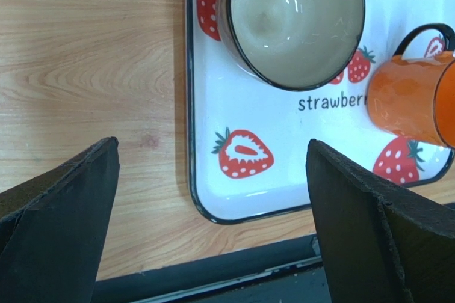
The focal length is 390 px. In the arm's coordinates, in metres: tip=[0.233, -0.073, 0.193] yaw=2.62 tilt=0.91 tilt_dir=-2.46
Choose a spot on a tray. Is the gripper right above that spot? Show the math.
Tray: pixel (294, 151)
Going straight down, the gripper lands at: (118, 112)
Gap right in the image: about 0.175 m
Gap up in the image: about -0.044 m
Image right, in the arm's axes = (cos(yaw), sin(yaw)) = (cos(2.62), sin(2.62)) = (-0.867, 0.498)
Image up, in the arm's axes = (-sin(yaw), cos(yaw)) = (-0.498, -0.867)
Move = gap right * image right + gap up * image up = 0.175 * (-0.867, 0.498) + (-0.044) * (-0.498, -0.867) = (-0.130, 0.125) m
New position = tip + move = (0.233, -0.073) + (-0.130, 0.125) = (0.103, 0.052) m
Distance to move = sqrt((-0.130)^2 + 0.125^2) = 0.180 m
Lined up (within 0.02 m)? 0.180 >= 0.02, so no
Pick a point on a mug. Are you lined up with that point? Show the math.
Mug: pixel (411, 97)
Going straight down, the gripper lands at: (118, 112)
Gap right in the image: about 0.268 m
Gap up in the image: about 0.012 m
Image right, in the arm's axes = (cos(yaw), sin(yaw)) = (cos(2.62), sin(2.62)) = (-0.867, 0.498)
Image up, in the arm's axes = (-sin(yaw), cos(yaw)) = (-0.498, -0.867)
Move = gap right * image right + gap up * image up = 0.268 * (-0.867, 0.498) + 0.012 * (-0.498, -0.867) = (-0.238, 0.123) m
New position = tip + move = (0.233, -0.073) + (-0.238, 0.123) = (-0.005, 0.050) m
Distance to move = sqrt((-0.238)^2 + 0.123^2) = 0.268 m
Lined up (within 0.02 m)? 0.268 >= 0.02, so no
